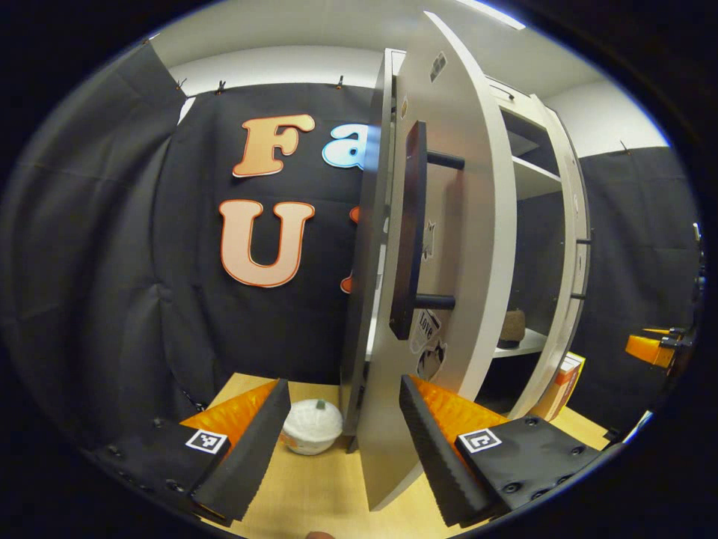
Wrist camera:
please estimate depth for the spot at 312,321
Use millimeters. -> Approximately 781 mm
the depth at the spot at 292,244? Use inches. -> Approximately 29.4 in
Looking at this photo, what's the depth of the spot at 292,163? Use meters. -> Approximately 0.737 m
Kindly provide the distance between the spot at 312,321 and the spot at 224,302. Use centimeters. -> Approximately 33.2 cm
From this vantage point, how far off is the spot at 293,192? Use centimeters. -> Approximately 74.0 cm
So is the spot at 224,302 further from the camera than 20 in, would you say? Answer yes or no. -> Yes
